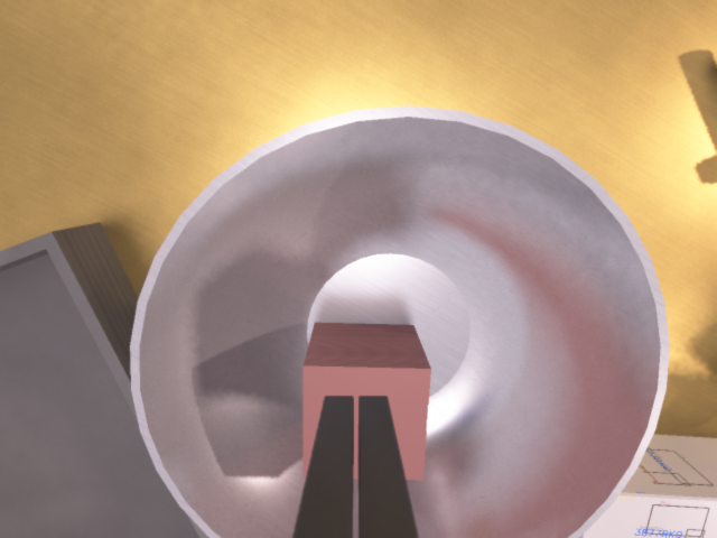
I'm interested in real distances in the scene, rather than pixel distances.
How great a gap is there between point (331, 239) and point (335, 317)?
3.6cm

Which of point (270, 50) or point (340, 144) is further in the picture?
point (270, 50)

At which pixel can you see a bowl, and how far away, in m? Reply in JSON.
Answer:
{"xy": [437, 258], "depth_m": 0.190}

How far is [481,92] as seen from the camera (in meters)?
0.18

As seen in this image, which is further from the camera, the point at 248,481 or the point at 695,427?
the point at 695,427

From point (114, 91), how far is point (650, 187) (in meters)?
0.23

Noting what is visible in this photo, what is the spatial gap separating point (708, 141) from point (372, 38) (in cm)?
14.9

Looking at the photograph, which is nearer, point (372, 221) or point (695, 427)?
point (372, 221)

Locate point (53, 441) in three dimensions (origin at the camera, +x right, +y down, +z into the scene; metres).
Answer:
(-0.147, 0.083, 0.209)

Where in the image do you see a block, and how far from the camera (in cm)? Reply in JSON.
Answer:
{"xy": [370, 372], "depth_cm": 15.0}

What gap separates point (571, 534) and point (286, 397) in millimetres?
125

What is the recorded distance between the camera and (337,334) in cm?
17.9

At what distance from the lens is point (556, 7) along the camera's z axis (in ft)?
0.57

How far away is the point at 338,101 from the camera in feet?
0.59

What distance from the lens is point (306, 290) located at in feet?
0.63

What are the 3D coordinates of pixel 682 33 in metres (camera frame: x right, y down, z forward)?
(0.132, -0.096, 0.175)

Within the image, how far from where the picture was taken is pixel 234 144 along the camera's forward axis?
18.3 centimetres

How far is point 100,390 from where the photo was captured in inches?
8.00

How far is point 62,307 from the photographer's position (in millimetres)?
194
